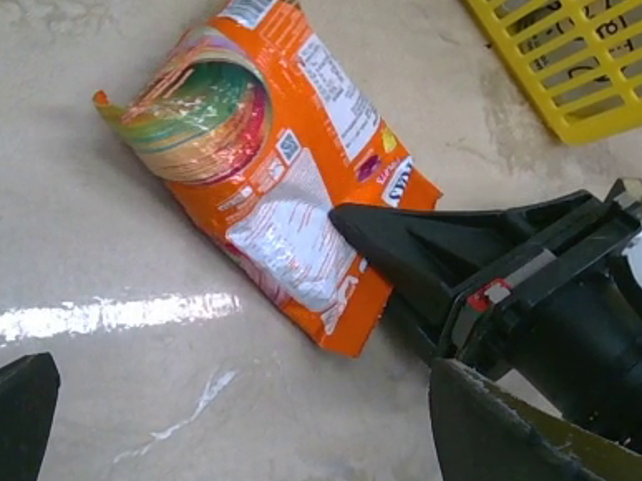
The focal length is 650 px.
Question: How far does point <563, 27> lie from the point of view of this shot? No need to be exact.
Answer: 43cm.

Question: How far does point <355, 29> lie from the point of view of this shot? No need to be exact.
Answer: 39cm.

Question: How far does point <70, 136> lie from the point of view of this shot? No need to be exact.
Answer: 27cm.

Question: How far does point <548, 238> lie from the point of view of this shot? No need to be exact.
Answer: 29cm.

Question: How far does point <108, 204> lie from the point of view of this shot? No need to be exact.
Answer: 27cm.

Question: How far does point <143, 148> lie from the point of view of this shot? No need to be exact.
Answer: 26cm.

